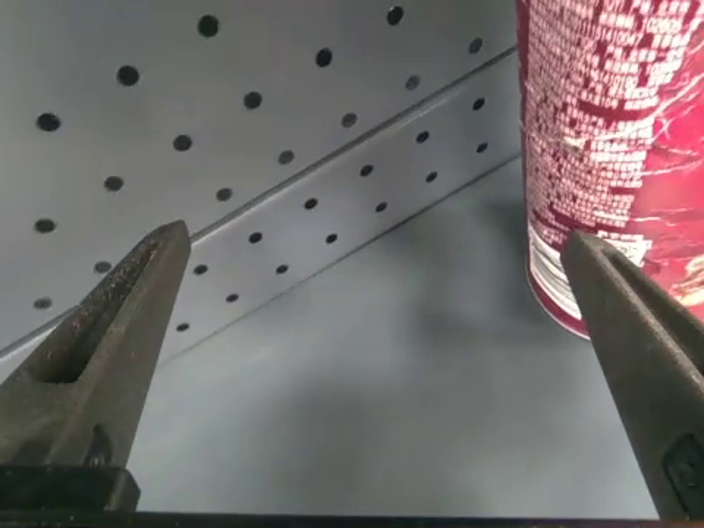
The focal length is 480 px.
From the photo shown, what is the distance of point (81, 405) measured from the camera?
73 millimetres

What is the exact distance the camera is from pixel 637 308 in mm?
97

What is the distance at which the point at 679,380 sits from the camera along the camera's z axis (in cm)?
8.4

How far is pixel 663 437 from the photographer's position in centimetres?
8.8

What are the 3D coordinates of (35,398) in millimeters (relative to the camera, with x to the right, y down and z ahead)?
(-50, 21, 73)

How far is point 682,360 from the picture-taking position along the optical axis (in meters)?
0.09

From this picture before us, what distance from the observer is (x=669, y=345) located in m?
0.09

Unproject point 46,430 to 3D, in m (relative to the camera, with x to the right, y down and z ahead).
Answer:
(-0.045, 0.025, 0.068)

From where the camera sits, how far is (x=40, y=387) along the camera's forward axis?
0.07 metres

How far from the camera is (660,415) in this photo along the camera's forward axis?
0.09 meters

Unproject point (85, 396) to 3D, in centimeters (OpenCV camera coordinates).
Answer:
(-4.3, 2.1, 7.4)

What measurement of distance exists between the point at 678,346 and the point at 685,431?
15 millimetres

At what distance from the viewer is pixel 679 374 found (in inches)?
3.32
